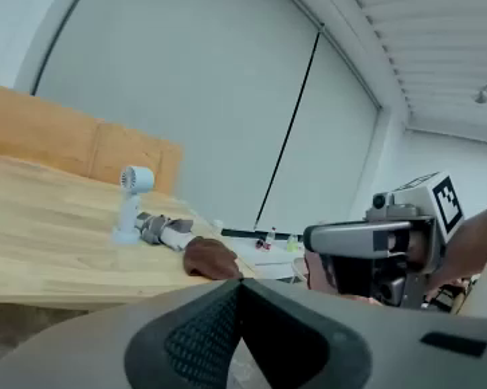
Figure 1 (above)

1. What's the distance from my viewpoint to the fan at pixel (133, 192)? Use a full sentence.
The camera's distance to the fan at pixel (133, 192) comes out to 0.41 m.
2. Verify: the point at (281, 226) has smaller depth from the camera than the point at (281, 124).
No
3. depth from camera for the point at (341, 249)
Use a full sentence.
Measured from the camera, the point at (341, 249) is 0.17 m away.
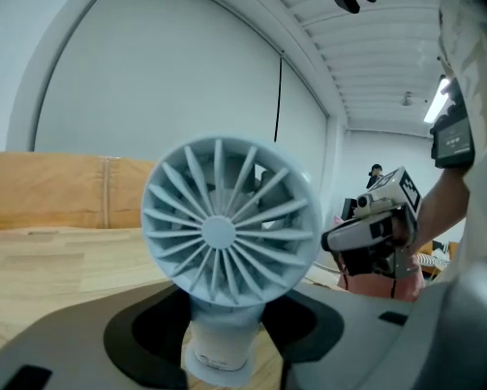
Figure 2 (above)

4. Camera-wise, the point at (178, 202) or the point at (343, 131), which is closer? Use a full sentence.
Of the point at (343, 131) and the point at (178, 202), the one nearer the lens is the point at (178, 202).
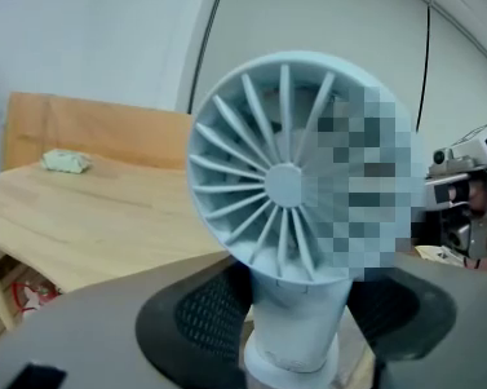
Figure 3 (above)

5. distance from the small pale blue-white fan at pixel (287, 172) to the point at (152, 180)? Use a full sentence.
The distance of the small pale blue-white fan at pixel (287, 172) from the point at (152, 180) is about 0.79 m.
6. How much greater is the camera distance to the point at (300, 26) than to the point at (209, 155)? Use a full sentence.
Seen from the camera, the point at (300, 26) lies further off than the point at (209, 155) by about 0.82 m.
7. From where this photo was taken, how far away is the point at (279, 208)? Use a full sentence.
Along the camera's viewing axis, the point at (279, 208) is 0.07 m out.
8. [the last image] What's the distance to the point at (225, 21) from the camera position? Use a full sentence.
The camera is separated from the point at (225, 21) by 0.89 m.
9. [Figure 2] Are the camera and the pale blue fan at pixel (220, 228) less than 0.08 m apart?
Yes
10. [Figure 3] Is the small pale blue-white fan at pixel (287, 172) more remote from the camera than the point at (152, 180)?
No
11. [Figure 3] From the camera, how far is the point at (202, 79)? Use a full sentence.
The distance from the camera to the point at (202, 79) is 1.02 m.
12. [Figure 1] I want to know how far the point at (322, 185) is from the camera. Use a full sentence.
The point at (322, 185) has a depth from the camera of 2.17 m.
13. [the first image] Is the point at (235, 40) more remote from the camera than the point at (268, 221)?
No
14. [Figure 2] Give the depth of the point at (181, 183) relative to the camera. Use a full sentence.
The distance between the lens and the point at (181, 183) is 0.06 m.
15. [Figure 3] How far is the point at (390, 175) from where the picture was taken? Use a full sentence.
From the lens, the point at (390, 175) is about 0.04 m away.
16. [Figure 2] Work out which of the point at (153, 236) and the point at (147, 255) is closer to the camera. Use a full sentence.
Measured from the camera, the closer of the point at (153, 236) and the point at (147, 255) is the point at (153, 236).
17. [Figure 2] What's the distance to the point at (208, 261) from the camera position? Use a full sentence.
From where the picture was taken, the point at (208, 261) is about 0.06 m away.
